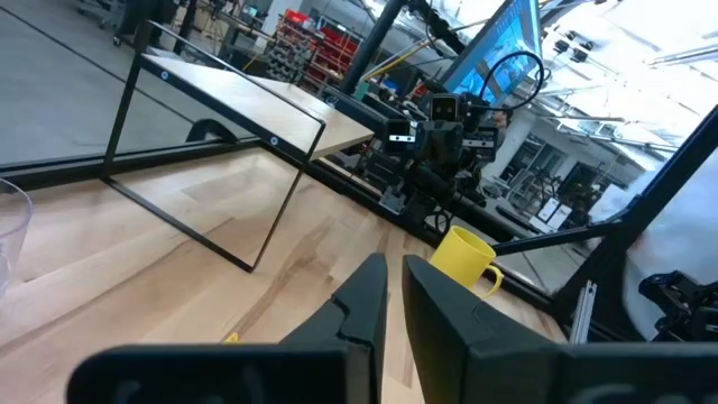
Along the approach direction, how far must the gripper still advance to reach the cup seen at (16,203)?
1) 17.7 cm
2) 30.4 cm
1)
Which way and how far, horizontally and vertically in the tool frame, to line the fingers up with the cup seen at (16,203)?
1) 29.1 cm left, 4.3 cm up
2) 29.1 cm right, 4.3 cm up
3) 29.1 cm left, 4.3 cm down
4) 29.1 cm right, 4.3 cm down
3)
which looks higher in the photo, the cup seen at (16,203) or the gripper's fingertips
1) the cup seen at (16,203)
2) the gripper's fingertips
1)
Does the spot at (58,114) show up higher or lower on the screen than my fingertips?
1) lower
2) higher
2)
